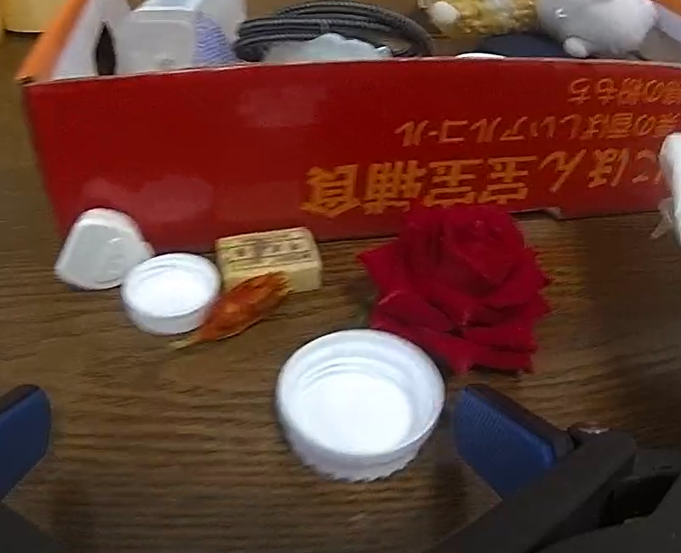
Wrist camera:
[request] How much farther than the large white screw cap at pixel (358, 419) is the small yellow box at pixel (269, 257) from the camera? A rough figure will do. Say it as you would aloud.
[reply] Forty-eight millimetres.
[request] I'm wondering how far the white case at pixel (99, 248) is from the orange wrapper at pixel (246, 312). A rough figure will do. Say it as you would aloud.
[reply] Fifty-three millimetres.
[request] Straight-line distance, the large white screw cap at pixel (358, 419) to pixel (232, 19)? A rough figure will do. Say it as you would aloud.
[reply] Two hundred nine millimetres.
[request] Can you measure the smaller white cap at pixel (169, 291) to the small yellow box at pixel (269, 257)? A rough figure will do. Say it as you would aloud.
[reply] Thirty-four millimetres.
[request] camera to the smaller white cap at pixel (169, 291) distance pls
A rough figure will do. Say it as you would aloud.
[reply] One hundred ninety-two millimetres.
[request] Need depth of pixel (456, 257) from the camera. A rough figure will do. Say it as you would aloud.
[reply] One hundred seventy-nine millimetres.
